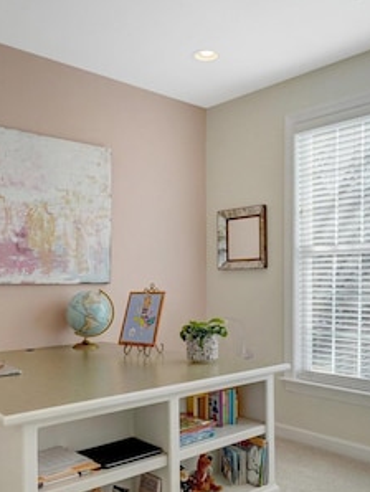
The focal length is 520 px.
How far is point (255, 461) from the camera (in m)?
2.67
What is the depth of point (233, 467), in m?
2.69
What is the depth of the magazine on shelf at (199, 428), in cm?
247.7
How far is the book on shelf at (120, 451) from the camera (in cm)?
223.8
